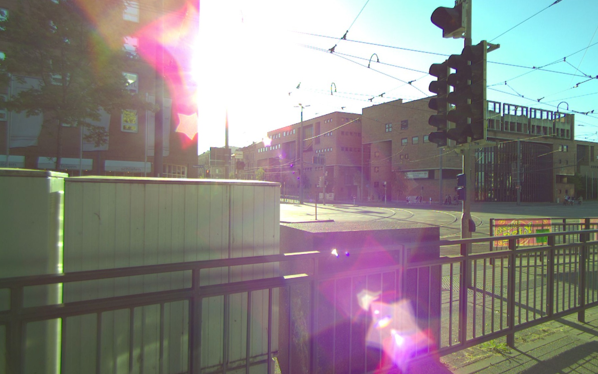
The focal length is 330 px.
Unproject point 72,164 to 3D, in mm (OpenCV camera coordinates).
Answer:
(-16046, -1558, 23419)

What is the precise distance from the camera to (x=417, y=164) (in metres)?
65.5

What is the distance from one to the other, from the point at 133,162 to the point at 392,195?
55.6m

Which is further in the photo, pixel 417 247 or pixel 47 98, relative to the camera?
pixel 47 98

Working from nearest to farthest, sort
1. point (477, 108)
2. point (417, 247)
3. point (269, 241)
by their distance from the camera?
point (477, 108) < point (417, 247) < point (269, 241)

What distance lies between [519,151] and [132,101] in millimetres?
72925

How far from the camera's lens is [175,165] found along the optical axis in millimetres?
28614

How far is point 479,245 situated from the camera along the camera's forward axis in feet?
31.0

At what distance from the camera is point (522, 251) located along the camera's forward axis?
7.26 m

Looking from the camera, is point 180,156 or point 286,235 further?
point 180,156

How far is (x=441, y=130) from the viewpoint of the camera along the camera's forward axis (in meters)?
5.20

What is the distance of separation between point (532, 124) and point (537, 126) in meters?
1.99

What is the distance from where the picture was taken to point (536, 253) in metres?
7.44

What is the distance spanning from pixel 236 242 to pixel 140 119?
20.5 m

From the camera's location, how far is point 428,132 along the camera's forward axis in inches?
210

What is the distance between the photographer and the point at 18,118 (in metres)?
18.8

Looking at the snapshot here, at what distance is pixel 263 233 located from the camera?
460 inches

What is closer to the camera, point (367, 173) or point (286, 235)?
point (286, 235)

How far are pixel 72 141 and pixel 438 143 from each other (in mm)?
26326

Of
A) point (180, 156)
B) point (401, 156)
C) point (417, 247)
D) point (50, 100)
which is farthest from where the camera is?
point (401, 156)

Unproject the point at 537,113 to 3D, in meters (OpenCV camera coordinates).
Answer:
(53.43, -15.76, 71.90)

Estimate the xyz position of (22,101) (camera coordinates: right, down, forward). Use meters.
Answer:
(-9.98, -2.95, 11.98)

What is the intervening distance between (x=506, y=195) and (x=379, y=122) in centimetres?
2948
